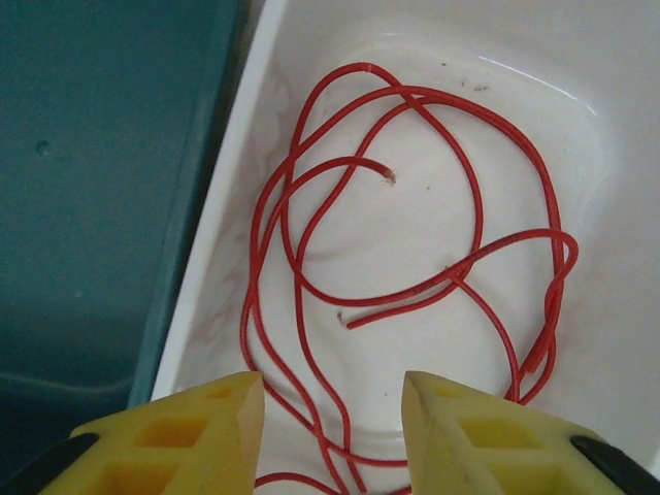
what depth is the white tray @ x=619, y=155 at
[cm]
About 16.7 cm.

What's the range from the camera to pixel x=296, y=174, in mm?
Maybe 172 mm.

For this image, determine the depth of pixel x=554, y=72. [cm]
Maybe 16.1 cm.

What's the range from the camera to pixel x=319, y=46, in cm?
Around 15.1 cm.

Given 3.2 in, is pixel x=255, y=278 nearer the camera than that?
No.

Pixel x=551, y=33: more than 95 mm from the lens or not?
Yes.

